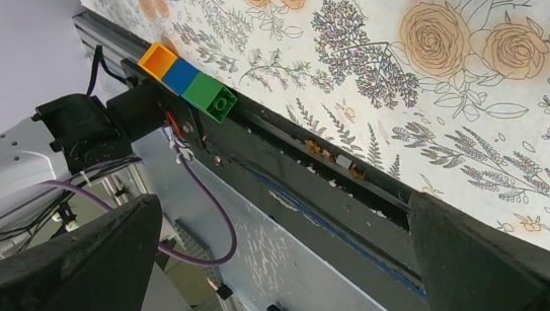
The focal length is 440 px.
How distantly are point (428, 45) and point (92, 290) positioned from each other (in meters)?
0.191

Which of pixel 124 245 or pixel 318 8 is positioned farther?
pixel 318 8

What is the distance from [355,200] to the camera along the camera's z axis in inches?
13.82

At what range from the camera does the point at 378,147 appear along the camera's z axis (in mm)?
295

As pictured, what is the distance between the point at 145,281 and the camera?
0.135 m

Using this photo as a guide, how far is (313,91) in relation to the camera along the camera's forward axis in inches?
12.57

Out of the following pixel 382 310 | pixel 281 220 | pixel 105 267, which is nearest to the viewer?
pixel 105 267

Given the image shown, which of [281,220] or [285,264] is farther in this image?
[285,264]

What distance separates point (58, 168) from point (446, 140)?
1.433 ft

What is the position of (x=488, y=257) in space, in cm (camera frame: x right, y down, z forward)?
(4.4, 2.1, 9.0)

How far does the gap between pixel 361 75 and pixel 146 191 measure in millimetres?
909

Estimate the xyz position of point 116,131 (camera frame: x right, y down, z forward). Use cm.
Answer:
(-19.3, -3.0, 53.9)

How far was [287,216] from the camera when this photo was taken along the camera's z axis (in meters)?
0.466

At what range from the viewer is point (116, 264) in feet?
0.367

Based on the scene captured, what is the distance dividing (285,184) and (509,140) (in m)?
0.256

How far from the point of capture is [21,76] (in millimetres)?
757

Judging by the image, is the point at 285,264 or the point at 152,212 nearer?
the point at 152,212

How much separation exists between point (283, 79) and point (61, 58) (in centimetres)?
60.0

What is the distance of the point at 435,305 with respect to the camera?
124 millimetres

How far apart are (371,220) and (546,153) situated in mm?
164

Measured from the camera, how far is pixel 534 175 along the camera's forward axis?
212mm

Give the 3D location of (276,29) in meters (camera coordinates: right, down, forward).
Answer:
(0.001, -0.091, 0.316)

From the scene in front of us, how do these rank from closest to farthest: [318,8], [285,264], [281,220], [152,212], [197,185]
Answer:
[152,212] < [318,8] < [281,220] < [285,264] < [197,185]
